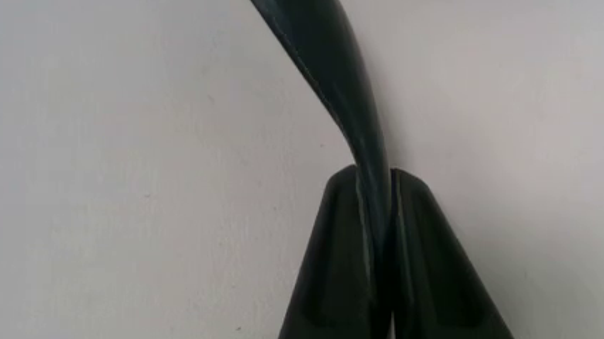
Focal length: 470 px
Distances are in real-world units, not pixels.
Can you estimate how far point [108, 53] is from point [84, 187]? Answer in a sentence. Point [108, 53] lies at a distance from point [84, 187] of about 4.7 cm.
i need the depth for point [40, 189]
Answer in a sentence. From the lens, point [40, 189] is about 15.1 cm away.
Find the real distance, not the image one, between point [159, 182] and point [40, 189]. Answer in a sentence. The straight-line distance between point [159, 182] and point [40, 189] is 3.5 cm.
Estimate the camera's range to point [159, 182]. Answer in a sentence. Point [159, 182] lies at roughly 15.5 cm from the camera.
